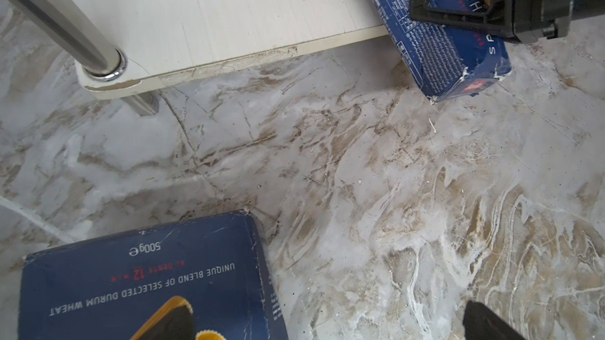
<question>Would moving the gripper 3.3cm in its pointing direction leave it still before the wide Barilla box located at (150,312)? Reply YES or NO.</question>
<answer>YES</answer>
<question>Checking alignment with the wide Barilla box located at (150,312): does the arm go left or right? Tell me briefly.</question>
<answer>Easy: left.</answer>
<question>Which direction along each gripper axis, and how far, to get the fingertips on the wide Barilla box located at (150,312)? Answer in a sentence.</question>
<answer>Move the gripper 11.1cm left, 6.4cm down and 4.9cm forward.</answer>
